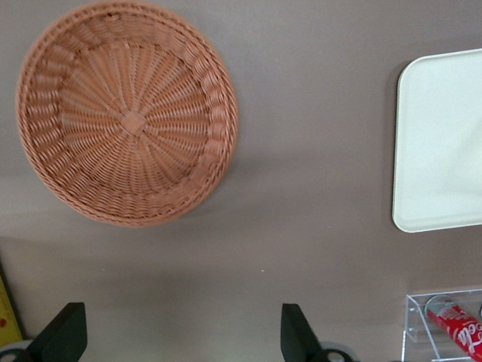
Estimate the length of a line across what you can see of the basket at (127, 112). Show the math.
Actual size ≈ 29.2 cm
Edge pixels: (16, 113), (238, 113)
Apparent size = 238 − 16 = 222 px
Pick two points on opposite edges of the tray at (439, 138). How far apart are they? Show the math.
Actual size ≈ 26.8 cm
Edge pixels: (436, 55), (436, 229)
Apparent size = 229 − 55 = 174 px
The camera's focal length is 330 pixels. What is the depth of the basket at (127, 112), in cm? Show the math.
Distance = focal length × actual size / apparent size = 330 × 29.2 / 222 = 43.4 cm
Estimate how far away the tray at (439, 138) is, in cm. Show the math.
Distance = focal length × actual size / apparent size = 330 × 26.8 / 174 = 50.8 cm
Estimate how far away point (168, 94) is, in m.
0.469
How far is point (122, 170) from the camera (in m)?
0.503
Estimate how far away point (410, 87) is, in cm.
47.3
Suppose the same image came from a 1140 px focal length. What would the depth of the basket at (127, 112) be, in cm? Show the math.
Distance = focal length × actual size / apparent size = 1140 × 29.2 / 222 = 149.9 cm
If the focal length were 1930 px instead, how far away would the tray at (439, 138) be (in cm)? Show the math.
Distance = focal length × actual size / apparent size = 1930 × 26.8 / 174 = 297.3 cm
